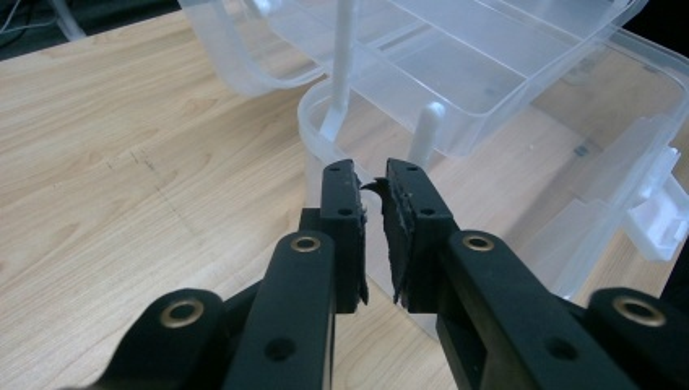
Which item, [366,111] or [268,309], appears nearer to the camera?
[268,309]

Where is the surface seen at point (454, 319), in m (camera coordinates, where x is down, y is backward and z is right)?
(0.027, -0.075, 0.023)

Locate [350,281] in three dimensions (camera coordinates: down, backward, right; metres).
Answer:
(0.020, -0.083, 0.001)

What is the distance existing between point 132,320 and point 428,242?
0.768 feet

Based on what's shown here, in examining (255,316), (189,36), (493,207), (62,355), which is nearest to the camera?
(255,316)

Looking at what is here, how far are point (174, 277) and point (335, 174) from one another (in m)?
0.200

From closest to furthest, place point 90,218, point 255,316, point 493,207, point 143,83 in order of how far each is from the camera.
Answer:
point 255,316, point 90,218, point 493,207, point 143,83

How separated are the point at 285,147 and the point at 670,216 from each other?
0.309m

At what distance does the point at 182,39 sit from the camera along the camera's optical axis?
1.397ft

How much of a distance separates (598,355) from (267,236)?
25.3cm

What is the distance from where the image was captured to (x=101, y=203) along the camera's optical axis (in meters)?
0.283

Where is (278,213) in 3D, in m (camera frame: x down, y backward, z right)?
(0.015, -0.295, -0.055)

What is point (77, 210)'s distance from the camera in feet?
0.911

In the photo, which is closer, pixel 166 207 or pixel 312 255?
pixel 312 255

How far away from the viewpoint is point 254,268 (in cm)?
26.4

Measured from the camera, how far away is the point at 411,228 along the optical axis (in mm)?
83

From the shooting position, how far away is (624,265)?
29.9cm

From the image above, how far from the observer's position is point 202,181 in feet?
1.004

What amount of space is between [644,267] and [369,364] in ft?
0.837

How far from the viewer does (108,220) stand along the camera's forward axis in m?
0.275

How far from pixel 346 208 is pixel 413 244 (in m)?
0.019

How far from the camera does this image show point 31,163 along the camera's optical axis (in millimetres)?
299

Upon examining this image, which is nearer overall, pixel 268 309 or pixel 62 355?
pixel 268 309
